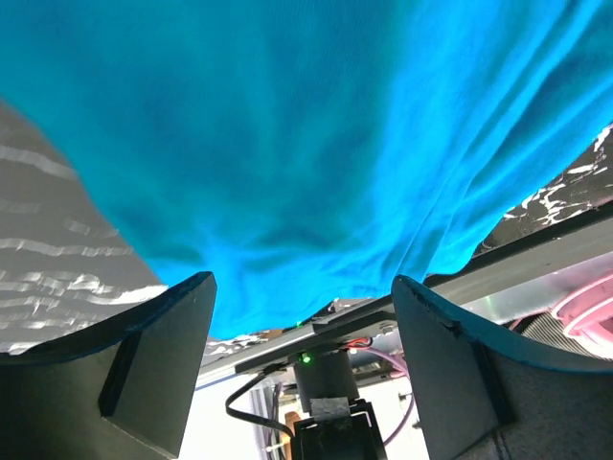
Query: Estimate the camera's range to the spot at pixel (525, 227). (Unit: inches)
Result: 9.3 in.
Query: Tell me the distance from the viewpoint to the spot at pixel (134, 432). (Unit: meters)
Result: 0.083 m.
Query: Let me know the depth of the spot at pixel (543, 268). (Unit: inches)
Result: 13.9 in.
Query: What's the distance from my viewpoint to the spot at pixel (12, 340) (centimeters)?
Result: 19.6 cm.
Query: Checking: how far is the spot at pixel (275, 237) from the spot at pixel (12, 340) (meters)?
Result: 0.163 m.
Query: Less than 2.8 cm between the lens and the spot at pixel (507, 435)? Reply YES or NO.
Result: NO.
